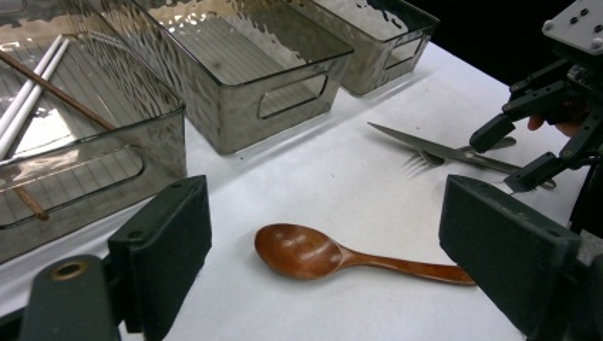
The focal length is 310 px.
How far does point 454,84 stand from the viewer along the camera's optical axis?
1.555 ft

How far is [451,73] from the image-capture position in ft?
1.626

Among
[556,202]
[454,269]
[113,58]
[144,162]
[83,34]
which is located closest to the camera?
[144,162]

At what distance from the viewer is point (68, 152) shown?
6.48 inches

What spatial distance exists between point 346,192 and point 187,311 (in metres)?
0.161

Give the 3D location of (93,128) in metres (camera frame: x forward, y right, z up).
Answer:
(0.267, -0.181, 0.037)

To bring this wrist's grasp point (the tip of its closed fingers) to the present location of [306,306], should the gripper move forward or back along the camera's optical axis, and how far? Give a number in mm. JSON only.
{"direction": "forward", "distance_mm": 97}

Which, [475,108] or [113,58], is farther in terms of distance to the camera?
[475,108]

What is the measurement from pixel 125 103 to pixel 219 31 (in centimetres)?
18.7

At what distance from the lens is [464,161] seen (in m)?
0.352

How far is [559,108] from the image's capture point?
0.279 meters

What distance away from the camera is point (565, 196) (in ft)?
1.156

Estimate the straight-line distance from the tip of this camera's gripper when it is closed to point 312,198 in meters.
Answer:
0.160

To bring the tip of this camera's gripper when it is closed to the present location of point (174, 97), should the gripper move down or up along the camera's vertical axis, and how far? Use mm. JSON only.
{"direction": "up", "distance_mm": 57}

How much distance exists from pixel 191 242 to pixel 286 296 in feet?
0.482

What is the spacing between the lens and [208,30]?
41.8 centimetres

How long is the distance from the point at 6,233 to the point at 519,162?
482 millimetres

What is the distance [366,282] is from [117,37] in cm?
27.3

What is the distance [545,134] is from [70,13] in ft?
2.010

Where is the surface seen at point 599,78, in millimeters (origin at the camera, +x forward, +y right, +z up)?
(241, 235, 72)

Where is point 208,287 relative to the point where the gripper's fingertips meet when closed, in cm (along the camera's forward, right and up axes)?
(9.1, -7.1, -7.1)

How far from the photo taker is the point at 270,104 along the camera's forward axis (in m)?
0.338

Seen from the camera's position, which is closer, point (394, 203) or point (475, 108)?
point (394, 203)

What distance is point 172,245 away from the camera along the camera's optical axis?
0.073 meters

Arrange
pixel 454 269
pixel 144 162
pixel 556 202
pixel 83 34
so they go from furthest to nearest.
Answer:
1. pixel 556 202
2. pixel 83 34
3. pixel 454 269
4. pixel 144 162

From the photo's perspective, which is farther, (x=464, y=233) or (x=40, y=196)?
(x=40, y=196)

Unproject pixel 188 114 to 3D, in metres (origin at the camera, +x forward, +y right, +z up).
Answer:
(0.295, -0.108, 0.054)
